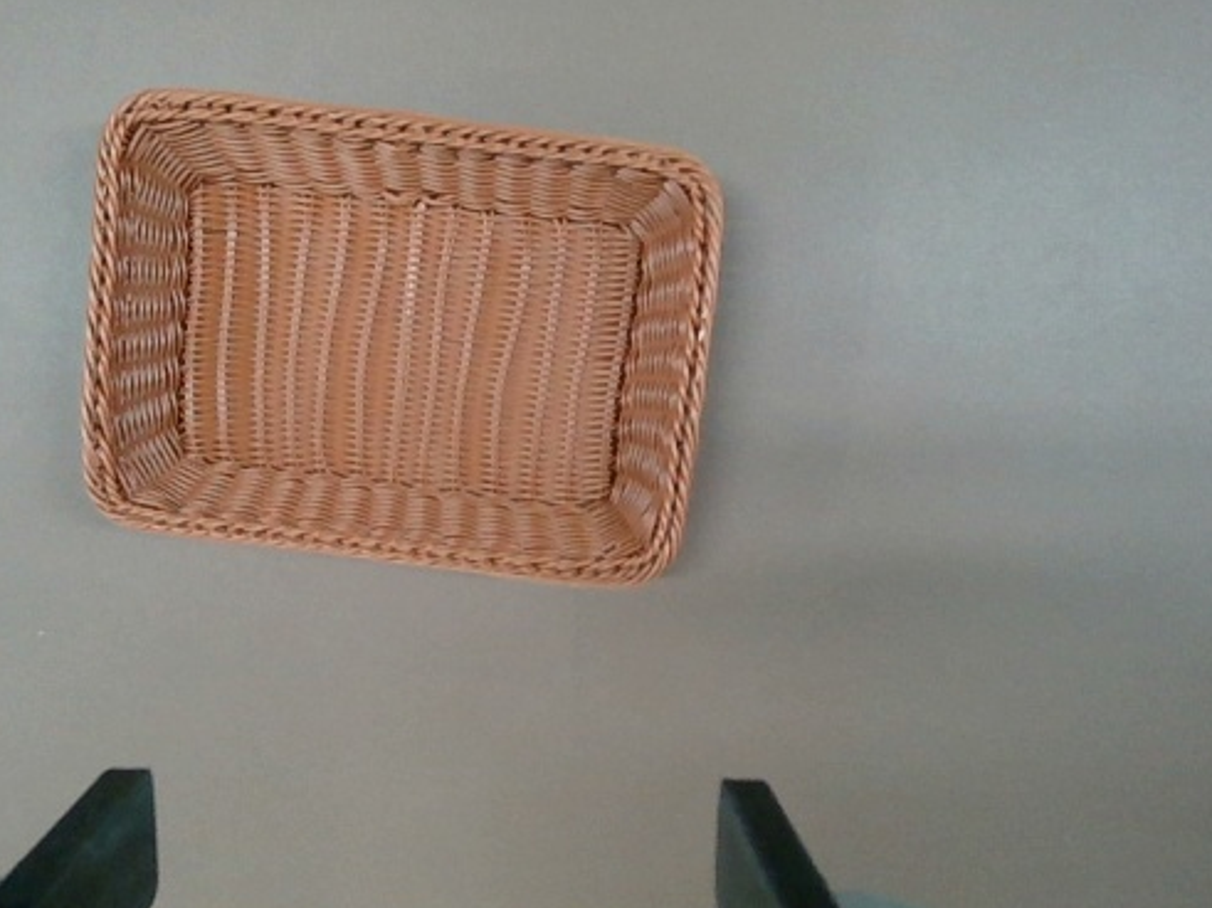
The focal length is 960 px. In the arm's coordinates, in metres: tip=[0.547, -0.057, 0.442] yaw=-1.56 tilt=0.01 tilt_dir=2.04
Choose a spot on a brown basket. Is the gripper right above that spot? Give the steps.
Brown basket: pixel (401, 336)
Going straight down, the gripper lands at: (490, 505)
Offset right in the picture ~ -0.053 m
Offset up in the picture ~ 0.105 m
Picture right, in the arm's axes = (cos(yaw), sin(yaw)) = (cos(-1.56), sin(-1.56)) = (0.011, -1.000)
Picture up, in the arm's axes = (-sin(yaw), cos(yaw)) = (1.000, 0.011)
Move = offset right * picture right + offset up * picture up = -0.053 * (0.011, -1.000) + 0.105 * (1.000, 0.011) = (0.104, 0.054) m
New position = tip + move = (0.547, -0.057) + (0.104, 0.054) = (0.651, -0.003) m
Distance to move = sqrt(0.104**2 + 0.054**2) = 0.117 m
Lined up (within 0.02 m)? 0.117 >= 0.02, so no
